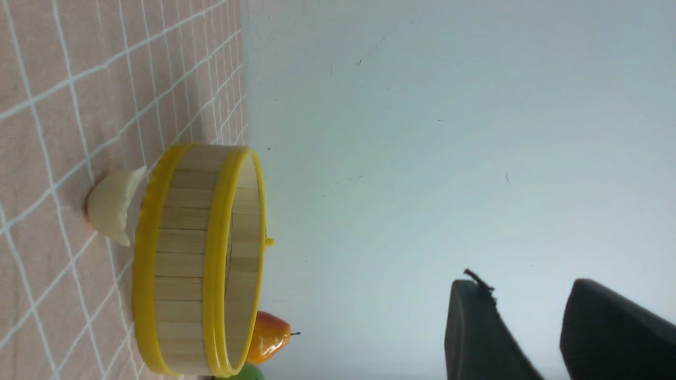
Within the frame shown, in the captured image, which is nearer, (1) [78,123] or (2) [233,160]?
(1) [78,123]

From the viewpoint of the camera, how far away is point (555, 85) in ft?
2.411

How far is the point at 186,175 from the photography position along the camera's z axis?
0.401 meters

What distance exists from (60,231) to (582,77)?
0.721 meters

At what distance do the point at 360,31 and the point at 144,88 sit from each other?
41.2 cm

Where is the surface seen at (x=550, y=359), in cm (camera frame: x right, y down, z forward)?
(41.3, 32.3, 94.9)

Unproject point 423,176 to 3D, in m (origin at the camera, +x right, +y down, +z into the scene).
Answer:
(0.139, -0.033, 0.803)

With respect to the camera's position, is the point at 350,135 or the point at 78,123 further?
the point at 350,135

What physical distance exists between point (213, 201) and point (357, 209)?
458 millimetres

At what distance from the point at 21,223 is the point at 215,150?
19.6cm

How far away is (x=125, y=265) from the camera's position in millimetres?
374

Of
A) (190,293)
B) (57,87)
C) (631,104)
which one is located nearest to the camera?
(57,87)

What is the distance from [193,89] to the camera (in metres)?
0.503

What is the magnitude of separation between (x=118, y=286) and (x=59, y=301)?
0.074 m

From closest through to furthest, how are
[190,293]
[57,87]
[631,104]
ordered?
[57,87]
[190,293]
[631,104]

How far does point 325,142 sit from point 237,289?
31.5 centimetres

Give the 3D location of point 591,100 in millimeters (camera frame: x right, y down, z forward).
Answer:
(386, -149, 740)

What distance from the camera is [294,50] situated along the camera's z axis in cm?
73.2

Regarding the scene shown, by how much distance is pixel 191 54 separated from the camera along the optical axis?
492 mm

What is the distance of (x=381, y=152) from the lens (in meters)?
0.791

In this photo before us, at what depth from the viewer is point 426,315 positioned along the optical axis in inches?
36.08

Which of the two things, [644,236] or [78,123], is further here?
[644,236]

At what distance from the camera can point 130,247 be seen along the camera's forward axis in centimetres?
37.9
